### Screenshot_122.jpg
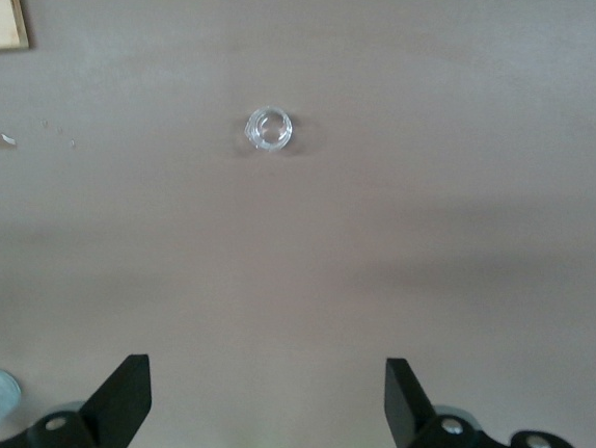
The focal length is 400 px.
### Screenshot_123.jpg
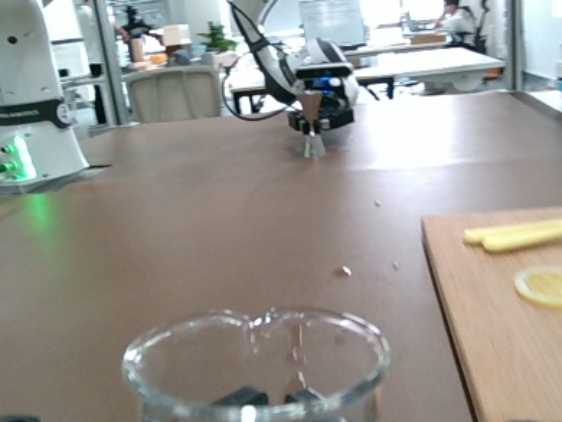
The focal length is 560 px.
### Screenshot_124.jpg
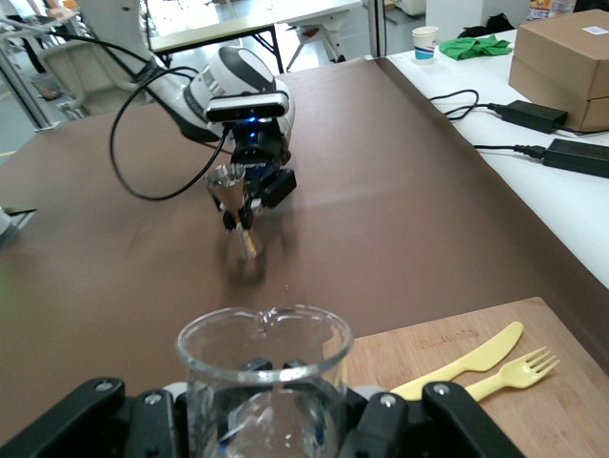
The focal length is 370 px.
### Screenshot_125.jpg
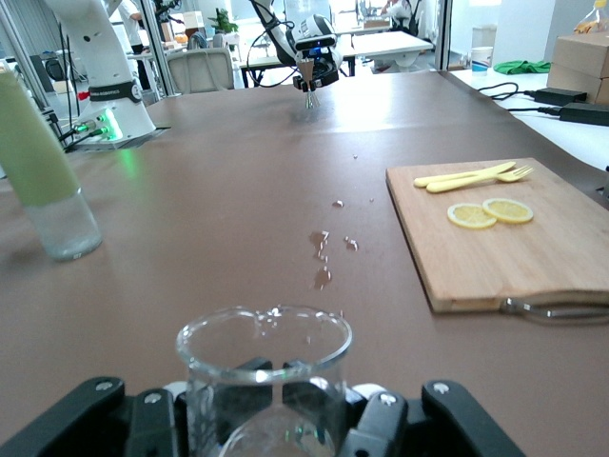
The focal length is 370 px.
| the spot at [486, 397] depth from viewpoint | 0.269 m |
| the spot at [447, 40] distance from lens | 1.428 m |
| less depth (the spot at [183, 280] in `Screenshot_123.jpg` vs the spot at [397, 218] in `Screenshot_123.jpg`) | The spot at [183, 280] in `Screenshot_123.jpg` |
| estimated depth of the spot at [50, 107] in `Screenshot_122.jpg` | 0.492 m |
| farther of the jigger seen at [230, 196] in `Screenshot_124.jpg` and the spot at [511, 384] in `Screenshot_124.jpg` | The jigger seen at [230, 196] in `Screenshot_124.jpg` |
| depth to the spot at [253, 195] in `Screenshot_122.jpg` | 0.517 m |
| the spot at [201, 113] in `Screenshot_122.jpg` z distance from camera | 0.491 m |
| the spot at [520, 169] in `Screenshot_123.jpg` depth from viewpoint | 0.769 m |
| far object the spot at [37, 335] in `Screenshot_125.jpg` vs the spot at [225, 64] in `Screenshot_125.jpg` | The spot at [225, 64] in `Screenshot_125.jpg` |
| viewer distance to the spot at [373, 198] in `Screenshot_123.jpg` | 0.729 m |
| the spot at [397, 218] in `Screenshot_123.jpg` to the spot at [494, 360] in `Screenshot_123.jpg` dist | 0.327 m |
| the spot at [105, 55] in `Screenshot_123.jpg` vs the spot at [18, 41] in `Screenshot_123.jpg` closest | The spot at [18, 41] in `Screenshot_123.jpg` |
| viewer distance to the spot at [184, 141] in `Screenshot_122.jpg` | 0.501 m |
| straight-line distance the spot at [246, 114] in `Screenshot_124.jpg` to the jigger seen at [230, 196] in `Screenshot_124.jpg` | 0.111 m |
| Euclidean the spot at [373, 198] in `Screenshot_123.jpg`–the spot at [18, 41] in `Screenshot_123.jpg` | 0.684 m |
